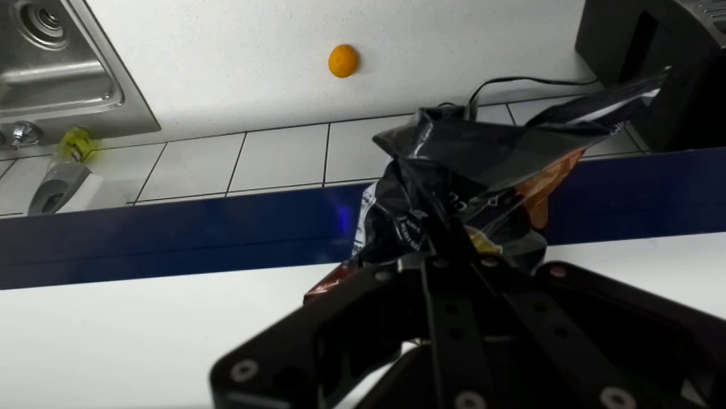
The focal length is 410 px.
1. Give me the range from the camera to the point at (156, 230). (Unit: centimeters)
Approximately 31.2 centimeters.
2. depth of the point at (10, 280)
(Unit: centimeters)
Approximately 29.7 centimeters.
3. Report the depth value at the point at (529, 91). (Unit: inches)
Approximately 35.8 inches.
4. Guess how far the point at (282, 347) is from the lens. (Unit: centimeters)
Approximately 9.0 centimeters.
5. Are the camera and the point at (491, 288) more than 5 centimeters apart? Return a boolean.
True
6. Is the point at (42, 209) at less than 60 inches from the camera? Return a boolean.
True
